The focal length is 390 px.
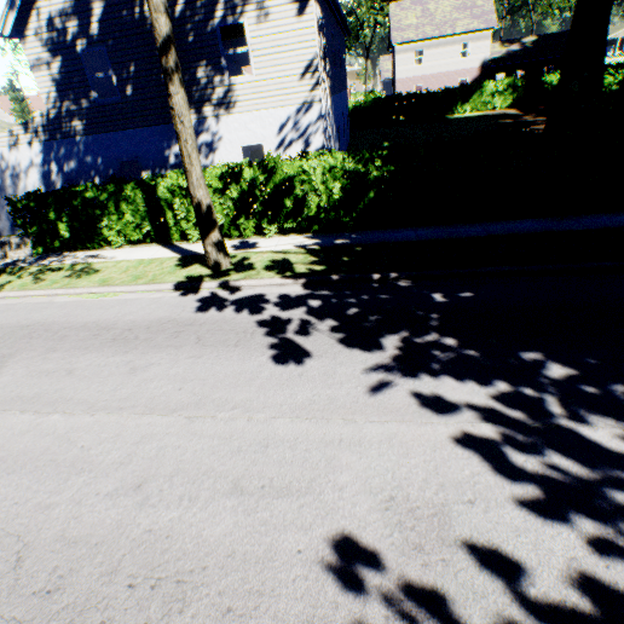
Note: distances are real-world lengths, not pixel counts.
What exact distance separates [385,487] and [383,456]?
0.43 meters

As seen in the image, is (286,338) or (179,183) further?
(179,183)

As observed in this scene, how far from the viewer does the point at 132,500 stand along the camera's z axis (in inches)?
177

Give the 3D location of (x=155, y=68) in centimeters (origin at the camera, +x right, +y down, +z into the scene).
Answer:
(-537, -827, 1311)

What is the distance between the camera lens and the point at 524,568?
354 centimetres

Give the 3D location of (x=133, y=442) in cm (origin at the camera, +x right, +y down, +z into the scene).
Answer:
(-254, 185, 531)

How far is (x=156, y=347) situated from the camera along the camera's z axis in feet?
24.3

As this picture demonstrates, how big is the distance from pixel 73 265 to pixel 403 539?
12.4m

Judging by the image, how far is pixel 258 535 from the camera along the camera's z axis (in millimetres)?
4006

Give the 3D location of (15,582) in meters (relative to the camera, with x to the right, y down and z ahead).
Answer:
(-3.07, 2.79, 3.77)

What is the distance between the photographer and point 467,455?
4642 mm

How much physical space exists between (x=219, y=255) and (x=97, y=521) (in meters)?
7.03

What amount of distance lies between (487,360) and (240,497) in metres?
4.17

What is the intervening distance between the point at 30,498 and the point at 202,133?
1285cm

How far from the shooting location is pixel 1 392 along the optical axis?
6.64 metres

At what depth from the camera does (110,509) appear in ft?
14.4

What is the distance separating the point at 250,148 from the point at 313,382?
31.4 metres

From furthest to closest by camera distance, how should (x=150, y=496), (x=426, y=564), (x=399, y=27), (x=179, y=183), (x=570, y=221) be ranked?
(x=399, y=27) → (x=179, y=183) → (x=570, y=221) → (x=150, y=496) → (x=426, y=564)

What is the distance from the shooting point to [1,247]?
13.2 metres

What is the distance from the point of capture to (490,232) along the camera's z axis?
34.4 feet

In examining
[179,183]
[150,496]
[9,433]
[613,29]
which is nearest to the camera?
[150,496]

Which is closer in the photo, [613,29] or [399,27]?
[399,27]

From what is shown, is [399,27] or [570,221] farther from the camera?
[399,27]
